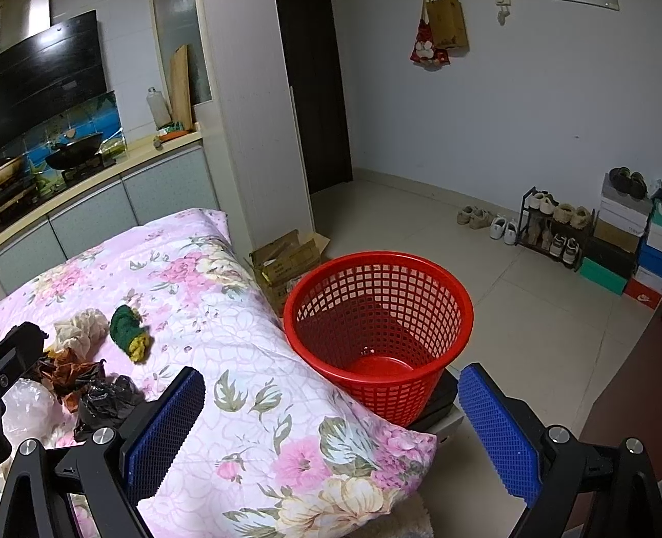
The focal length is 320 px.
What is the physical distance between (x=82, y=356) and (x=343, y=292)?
1.149 ft

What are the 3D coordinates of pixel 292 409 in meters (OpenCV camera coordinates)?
(-0.030, 0.109, 0.228)

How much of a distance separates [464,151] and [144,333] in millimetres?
2022

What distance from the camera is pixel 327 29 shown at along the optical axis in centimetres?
191.4

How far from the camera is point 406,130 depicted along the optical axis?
206.9cm

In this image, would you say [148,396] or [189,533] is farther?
[148,396]

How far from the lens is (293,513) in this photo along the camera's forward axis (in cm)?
15.6

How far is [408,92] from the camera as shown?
1.881 metres

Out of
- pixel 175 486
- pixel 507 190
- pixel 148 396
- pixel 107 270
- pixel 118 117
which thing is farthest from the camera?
pixel 507 190

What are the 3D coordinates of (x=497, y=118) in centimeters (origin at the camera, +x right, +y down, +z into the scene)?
(96.8, -89.1, 150.8)

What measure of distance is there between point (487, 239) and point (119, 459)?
1862 millimetres

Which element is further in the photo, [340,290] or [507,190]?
[507,190]

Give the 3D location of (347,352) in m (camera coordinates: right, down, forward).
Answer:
(0.026, 0.130, 0.483)

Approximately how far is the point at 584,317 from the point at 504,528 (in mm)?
979

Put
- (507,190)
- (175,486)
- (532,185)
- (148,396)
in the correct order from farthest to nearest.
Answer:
(507,190), (532,185), (148,396), (175,486)

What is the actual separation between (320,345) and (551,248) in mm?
1534

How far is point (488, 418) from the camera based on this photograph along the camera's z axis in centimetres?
8.1

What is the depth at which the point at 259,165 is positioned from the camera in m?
1.169

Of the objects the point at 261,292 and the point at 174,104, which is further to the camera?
the point at 174,104

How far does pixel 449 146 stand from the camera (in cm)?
187.7

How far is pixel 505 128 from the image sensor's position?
4.920 feet

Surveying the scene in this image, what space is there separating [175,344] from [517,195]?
1.956 meters

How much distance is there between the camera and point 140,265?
45.6cm
